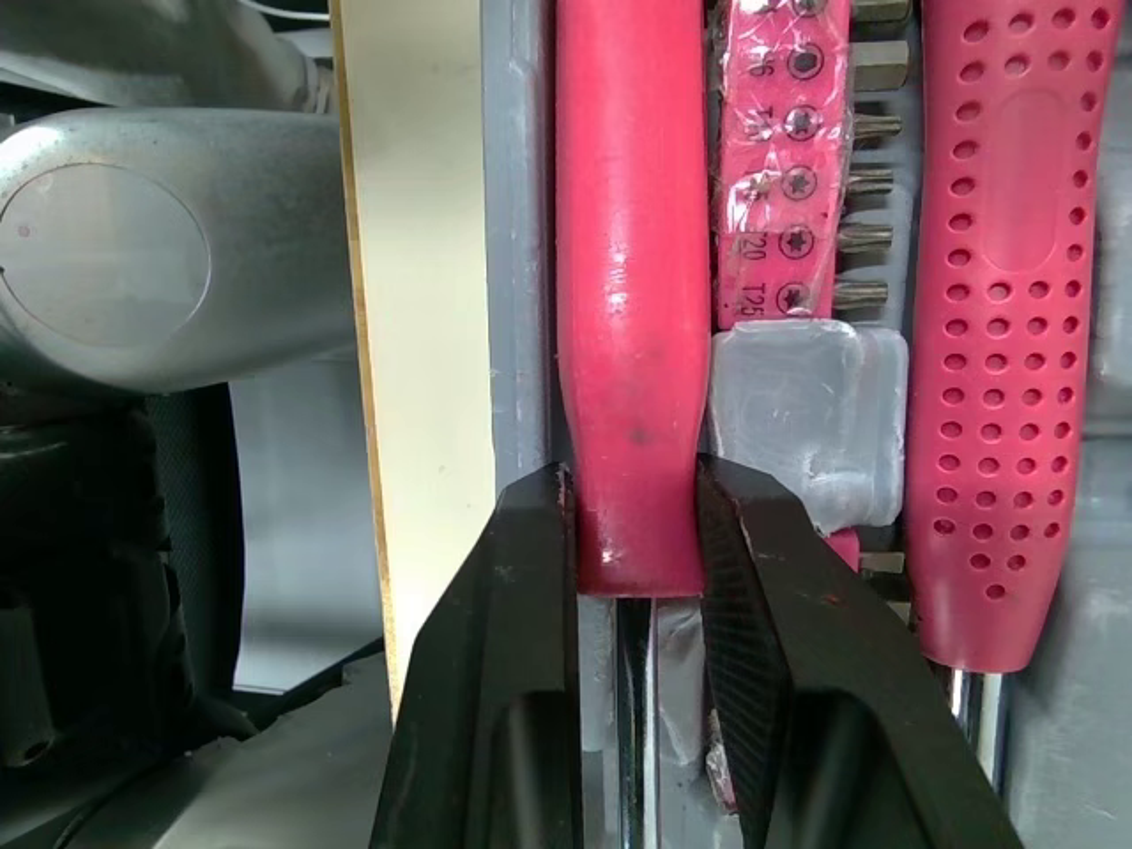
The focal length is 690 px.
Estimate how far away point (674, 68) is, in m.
0.093
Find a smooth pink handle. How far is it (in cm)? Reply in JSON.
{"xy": [628, 264], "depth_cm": 8.9}
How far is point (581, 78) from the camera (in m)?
0.094
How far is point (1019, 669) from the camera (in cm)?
10.4
